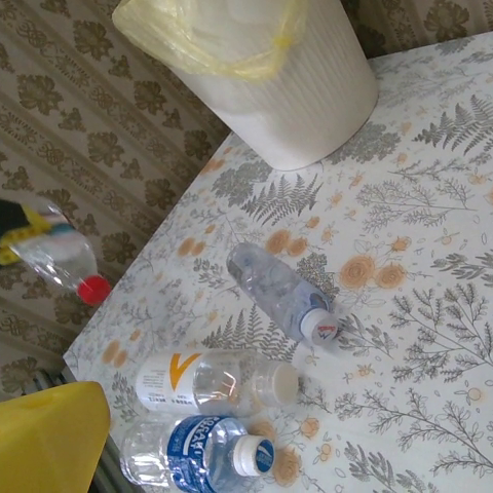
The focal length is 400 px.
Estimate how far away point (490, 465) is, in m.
0.265
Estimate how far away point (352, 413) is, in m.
0.342
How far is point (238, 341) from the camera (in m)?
0.474
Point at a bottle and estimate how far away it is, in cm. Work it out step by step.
Position in the image: (300, 308)
Endpoints: (264, 311), (299, 276)
Size in pixels = √((299 − 264)² + (311 − 276)²) = 49 px
Physical size ≈ 5.2 cm
Distance from the camera = focal length × physical size / size in pixels = 400 × 5.2 / 49 = 42.4 cm
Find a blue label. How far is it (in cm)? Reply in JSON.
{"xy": [186, 449], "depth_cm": 33.9}
